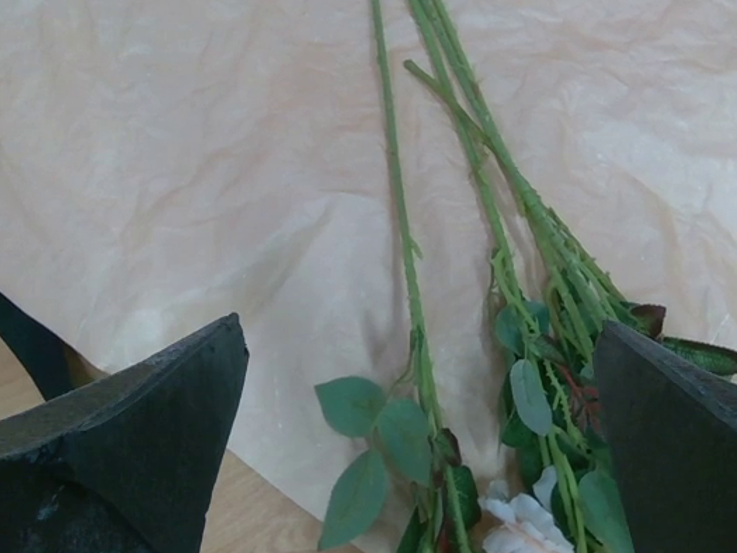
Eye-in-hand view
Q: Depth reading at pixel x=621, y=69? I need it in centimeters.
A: 36cm
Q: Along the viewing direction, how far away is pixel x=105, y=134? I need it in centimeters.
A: 34cm
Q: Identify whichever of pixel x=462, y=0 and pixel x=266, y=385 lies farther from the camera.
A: pixel x=462, y=0
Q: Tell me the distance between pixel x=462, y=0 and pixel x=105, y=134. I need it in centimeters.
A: 23cm
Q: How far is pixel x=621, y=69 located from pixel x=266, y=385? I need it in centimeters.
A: 28cm
